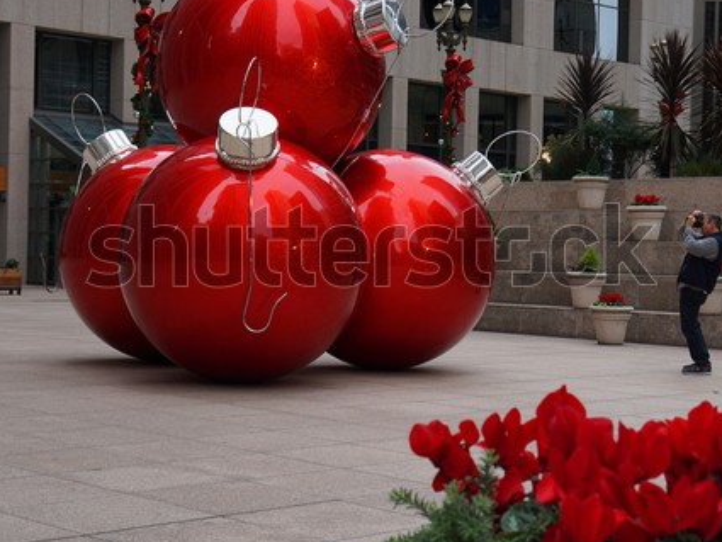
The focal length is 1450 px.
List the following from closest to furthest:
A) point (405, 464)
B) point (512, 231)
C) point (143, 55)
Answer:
point (405, 464) → point (143, 55) → point (512, 231)

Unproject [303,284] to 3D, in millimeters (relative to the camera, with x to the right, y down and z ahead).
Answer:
(-514, 121, 12918)

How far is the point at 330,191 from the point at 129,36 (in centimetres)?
3537

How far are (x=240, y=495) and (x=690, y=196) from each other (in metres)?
19.6

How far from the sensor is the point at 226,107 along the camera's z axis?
14.0m

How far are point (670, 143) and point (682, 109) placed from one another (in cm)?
86

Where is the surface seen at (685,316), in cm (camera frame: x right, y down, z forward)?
(391, 55, 1745)

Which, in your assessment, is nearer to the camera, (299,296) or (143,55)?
(299,296)

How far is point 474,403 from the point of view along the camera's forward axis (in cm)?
1330

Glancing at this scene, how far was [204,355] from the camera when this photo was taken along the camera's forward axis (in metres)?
13.3

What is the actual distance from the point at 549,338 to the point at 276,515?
16.8 meters

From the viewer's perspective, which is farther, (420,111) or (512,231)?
(420,111)

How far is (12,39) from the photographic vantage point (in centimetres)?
4485

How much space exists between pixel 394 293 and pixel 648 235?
12.4 metres

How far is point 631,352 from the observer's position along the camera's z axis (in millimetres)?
21153

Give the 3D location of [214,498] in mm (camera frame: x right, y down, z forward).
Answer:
(-820, 1278, 8153)

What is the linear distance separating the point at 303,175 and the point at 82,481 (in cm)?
508

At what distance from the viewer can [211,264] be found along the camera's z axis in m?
12.8

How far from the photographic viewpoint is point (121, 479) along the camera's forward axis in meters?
8.75

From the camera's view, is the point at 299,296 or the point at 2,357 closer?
the point at 299,296

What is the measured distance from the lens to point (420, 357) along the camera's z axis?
15.4m

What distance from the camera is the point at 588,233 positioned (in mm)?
26642

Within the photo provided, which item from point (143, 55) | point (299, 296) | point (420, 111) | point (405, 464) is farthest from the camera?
point (420, 111)
